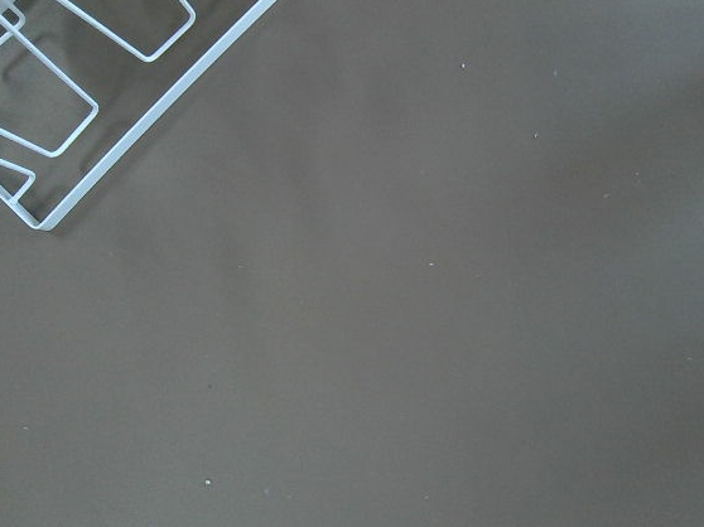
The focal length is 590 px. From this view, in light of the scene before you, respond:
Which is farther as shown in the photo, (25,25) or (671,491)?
(25,25)

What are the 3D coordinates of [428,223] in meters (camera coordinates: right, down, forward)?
(0.050, -0.026, 0.385)

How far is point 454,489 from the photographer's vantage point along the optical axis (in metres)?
0.380

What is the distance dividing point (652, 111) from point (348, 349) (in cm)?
25.4

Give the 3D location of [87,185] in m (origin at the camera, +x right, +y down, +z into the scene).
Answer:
(-0.175, -0.052, 0.395)

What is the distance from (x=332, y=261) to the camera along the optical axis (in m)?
0.387

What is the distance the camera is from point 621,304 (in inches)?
14.86

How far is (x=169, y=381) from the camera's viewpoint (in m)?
0.390

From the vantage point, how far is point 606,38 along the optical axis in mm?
382

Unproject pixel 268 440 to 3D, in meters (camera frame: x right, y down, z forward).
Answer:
(-0.055, 0.116, 0.386)

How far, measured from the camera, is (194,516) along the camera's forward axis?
1.270ft

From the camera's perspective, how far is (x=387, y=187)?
387 mm

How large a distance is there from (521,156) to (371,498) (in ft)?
0.801

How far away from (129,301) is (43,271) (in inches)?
2.42

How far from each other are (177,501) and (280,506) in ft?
0.223

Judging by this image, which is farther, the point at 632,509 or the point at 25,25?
the point at 25,25

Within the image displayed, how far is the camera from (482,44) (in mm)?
386

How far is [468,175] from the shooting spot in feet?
1.262

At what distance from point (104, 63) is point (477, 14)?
0.251m

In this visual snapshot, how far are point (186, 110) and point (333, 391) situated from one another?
21.1cm
